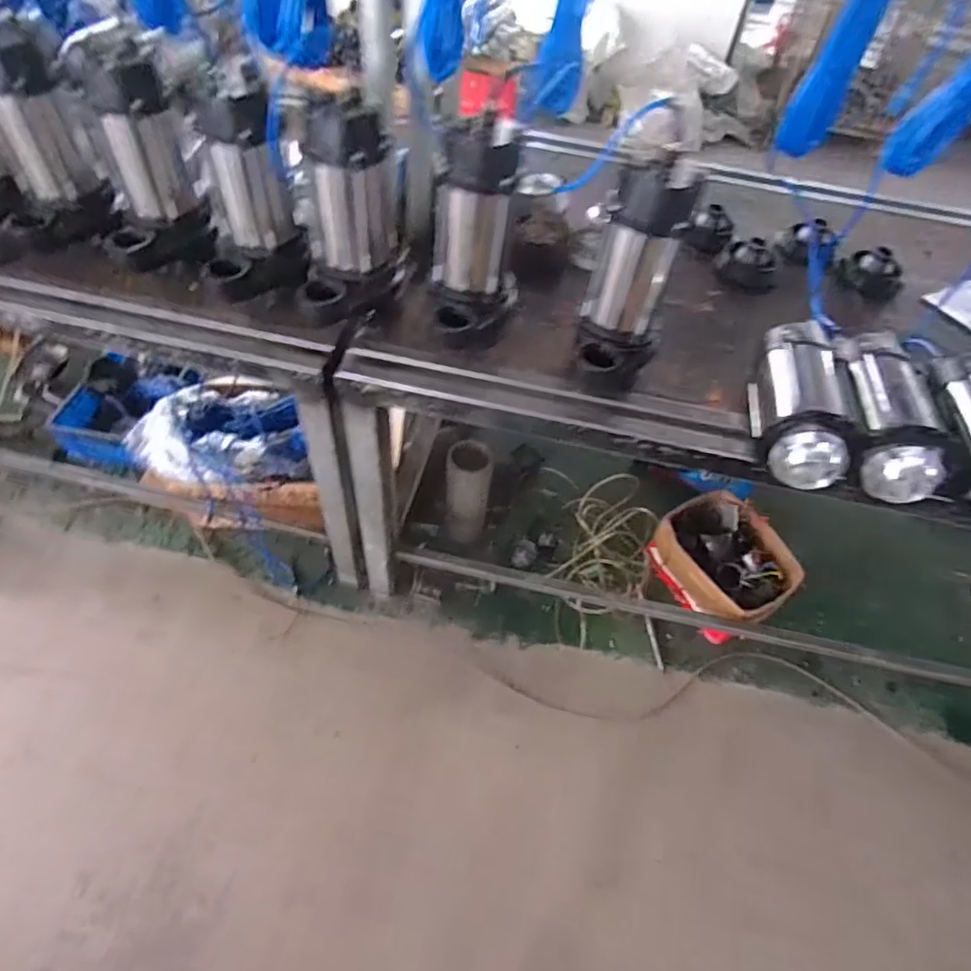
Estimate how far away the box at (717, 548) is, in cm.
161.5
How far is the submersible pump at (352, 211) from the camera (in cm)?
91.5
